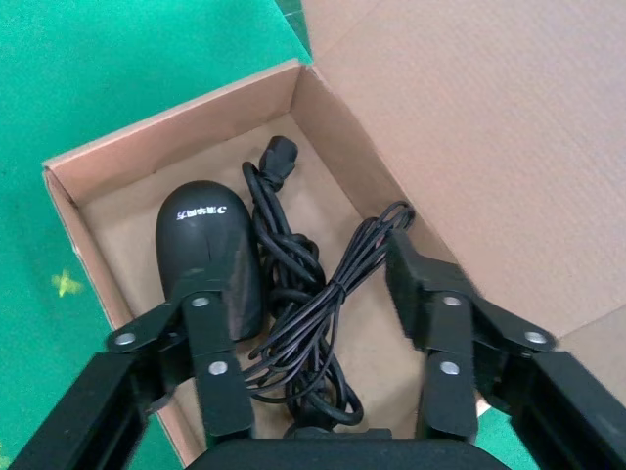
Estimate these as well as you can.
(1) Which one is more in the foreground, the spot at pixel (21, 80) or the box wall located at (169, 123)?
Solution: I'd say the box wall located at (169, 123).
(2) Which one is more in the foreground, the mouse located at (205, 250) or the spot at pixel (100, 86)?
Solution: I'd say the mouse located at (205, 250).
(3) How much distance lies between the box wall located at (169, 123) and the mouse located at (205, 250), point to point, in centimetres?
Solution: Roughly 8.4cm in a straight line.
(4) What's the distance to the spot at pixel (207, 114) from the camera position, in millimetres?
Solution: The camera is 284mm from the spot at pixel (207, 114).
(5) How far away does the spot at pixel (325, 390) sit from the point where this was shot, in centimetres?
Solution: 26.0cm, roughly.
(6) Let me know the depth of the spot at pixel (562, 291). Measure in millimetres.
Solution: Estimated at 236mm.
